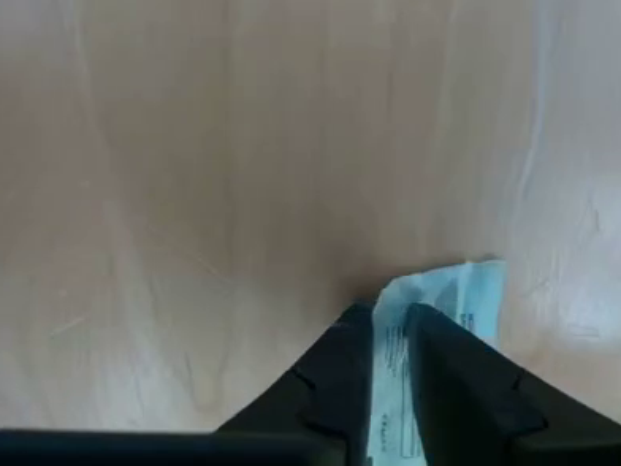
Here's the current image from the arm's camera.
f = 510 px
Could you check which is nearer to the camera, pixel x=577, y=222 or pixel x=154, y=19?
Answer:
pixel x=154, y=19
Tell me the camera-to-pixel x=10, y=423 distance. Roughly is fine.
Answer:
105mm
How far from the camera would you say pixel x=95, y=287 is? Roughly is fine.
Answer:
94mm
